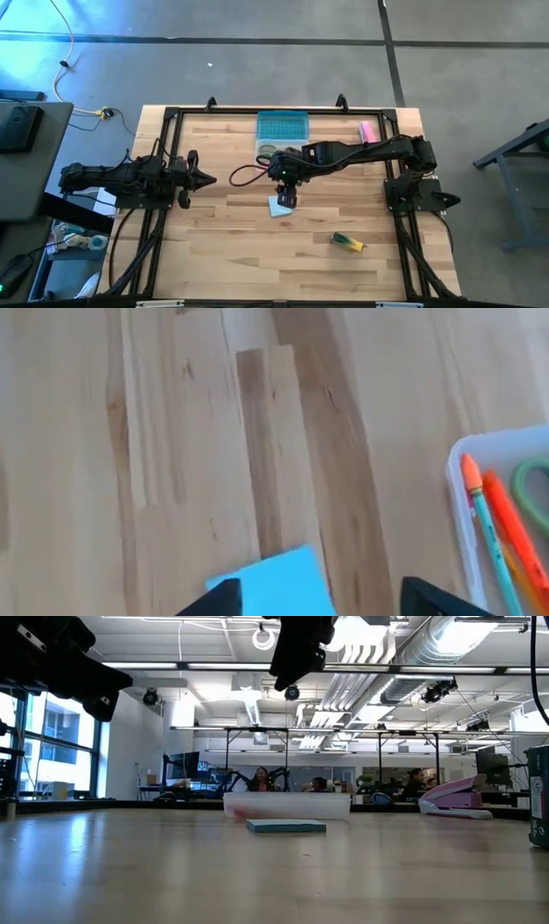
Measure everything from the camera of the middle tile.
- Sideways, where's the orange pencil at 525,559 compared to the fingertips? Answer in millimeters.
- right by 149 mm
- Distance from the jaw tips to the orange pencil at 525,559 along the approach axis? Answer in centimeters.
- 15.5 cm
